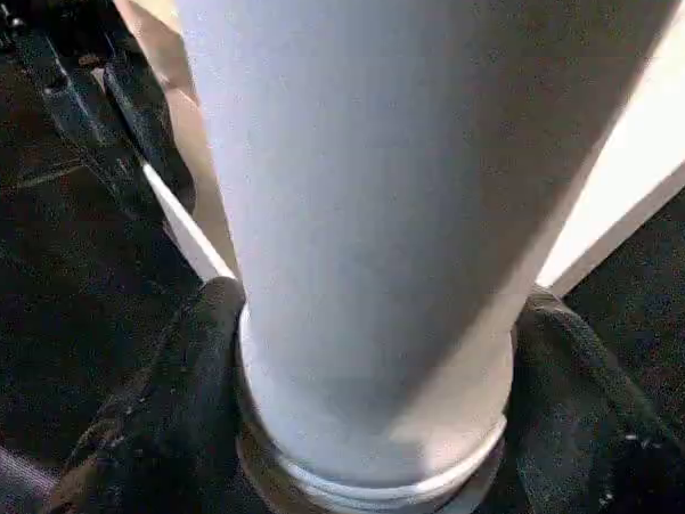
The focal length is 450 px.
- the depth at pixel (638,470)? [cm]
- ~6 centimetres
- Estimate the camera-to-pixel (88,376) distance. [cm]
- ~16 centimetres
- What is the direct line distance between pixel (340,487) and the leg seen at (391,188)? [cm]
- ~6 centimetres
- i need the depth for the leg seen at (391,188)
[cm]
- ~4 centimetres
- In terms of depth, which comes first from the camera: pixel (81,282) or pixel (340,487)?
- Pixel (340,487)
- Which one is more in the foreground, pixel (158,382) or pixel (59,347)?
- Pixel (158,382)
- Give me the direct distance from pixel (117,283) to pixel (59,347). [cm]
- ~3 centimetres
